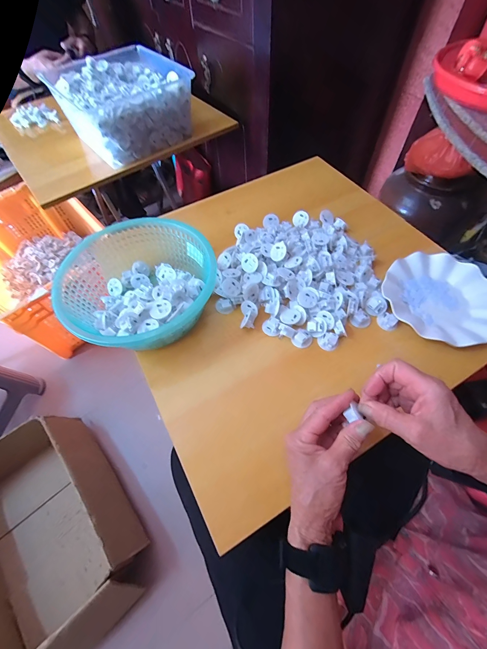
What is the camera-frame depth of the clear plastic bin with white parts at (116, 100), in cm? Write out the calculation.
Opposite edges: (70, 124), (195, 74)
Actual size parallel to the image plane ≈ 37.3 cm
Size in the image = √((195 − 70)² + (124 − 74)²) = 135 px
Focal length ≈ 280 px
Depth = focal length × actual size / size in the image = 280 × 37.3 / 135 = 77.4 cm
